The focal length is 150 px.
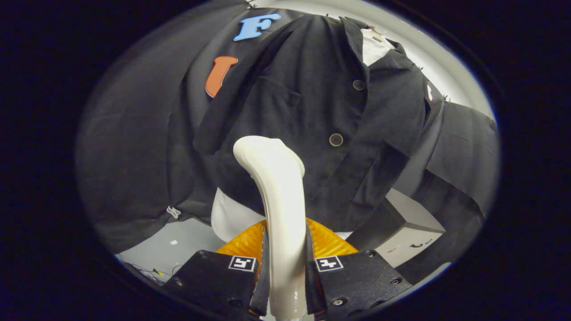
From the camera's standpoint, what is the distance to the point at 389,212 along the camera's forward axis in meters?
0.28

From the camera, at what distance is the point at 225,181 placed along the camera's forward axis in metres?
0.24

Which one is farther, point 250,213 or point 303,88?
point 250,213

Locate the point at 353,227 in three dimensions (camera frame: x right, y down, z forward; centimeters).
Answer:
(14.4, 15.7, 27.9)

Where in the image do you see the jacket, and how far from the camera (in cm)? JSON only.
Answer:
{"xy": [312, 102], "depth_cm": 20.5}

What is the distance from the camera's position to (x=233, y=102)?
8.96 inches

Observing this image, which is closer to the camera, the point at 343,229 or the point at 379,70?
the point at 379,70

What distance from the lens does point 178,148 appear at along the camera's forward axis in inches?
29.55

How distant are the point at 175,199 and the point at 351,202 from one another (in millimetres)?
1271

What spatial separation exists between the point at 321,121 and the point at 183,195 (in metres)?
1.22

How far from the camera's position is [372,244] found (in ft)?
0.93

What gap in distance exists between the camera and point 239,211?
0.25 m

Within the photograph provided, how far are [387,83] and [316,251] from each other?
0.33 m

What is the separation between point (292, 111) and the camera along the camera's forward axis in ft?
0.69

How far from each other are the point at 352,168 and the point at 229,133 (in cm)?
22.7

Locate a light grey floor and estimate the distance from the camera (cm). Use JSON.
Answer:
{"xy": [178, 236], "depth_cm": 80.7}

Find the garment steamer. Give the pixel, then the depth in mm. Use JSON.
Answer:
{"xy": [279, 209], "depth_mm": 111}

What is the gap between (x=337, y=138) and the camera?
0.714 ft

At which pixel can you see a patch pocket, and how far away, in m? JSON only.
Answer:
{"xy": [272, 100], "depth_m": 0.207}

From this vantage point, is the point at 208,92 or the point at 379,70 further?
the point at 208,92

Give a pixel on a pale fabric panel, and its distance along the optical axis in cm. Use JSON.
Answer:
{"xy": [232, 218], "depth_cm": 25.9}

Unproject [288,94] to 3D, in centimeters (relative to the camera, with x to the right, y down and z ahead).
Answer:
(0.0, -12.9, 20.3)
